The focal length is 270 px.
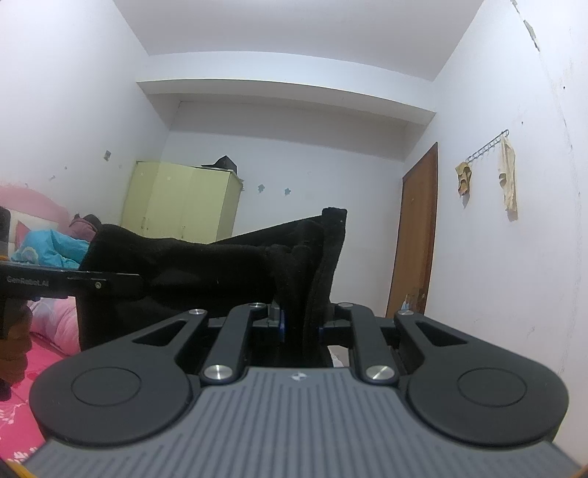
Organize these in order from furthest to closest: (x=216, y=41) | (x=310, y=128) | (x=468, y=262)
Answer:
(x=310, y=128), (x=216, y=41), (x=468, y=262)

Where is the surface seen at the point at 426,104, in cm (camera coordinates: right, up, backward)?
(98.9, 98.3, -185.6)

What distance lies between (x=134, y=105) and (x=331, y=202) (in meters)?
2.157

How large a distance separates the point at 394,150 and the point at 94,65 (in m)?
2.904

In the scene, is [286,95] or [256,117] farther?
[256,117]

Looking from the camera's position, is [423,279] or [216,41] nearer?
[423,279]

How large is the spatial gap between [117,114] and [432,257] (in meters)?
2.775

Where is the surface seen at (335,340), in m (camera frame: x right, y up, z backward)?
(0.013, -0.039, -0.093)

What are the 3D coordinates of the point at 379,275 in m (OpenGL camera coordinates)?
(0.721, -0.414, -2.441)

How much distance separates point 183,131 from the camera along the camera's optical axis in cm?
281.7

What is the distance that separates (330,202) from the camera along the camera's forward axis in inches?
101.96

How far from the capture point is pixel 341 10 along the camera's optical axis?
4.703 ft

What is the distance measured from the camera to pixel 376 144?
2.658 m

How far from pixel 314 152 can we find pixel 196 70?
1.390 metres

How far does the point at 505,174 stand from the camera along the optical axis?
2.913 ft

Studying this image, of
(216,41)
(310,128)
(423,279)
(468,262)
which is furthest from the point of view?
(310,128)

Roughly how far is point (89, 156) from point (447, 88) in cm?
282.2

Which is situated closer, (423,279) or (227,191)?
(423,279)

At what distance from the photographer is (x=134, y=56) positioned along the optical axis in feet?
6.107

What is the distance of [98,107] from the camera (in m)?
1.654

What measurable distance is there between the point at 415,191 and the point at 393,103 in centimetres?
73.5

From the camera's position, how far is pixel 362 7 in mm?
1366

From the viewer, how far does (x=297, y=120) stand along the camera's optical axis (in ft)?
8.990
